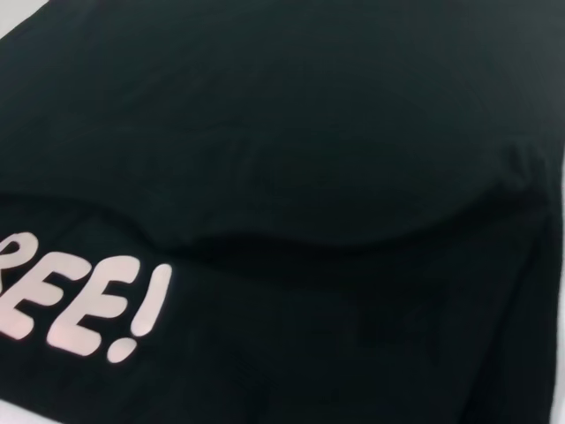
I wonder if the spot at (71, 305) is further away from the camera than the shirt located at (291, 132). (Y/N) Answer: N
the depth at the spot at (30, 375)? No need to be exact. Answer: 24 centimeters
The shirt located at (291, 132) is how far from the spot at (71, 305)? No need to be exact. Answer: 17 centimeters
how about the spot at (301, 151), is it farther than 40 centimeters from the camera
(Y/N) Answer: N
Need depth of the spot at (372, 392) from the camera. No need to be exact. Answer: 21 centimeters
